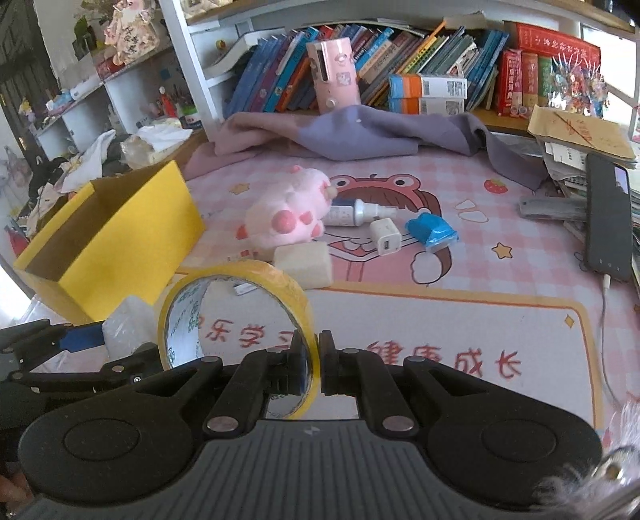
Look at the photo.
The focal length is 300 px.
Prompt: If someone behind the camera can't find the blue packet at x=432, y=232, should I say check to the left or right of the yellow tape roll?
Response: Right

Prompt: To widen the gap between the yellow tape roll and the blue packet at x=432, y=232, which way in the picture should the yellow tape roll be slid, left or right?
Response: Left

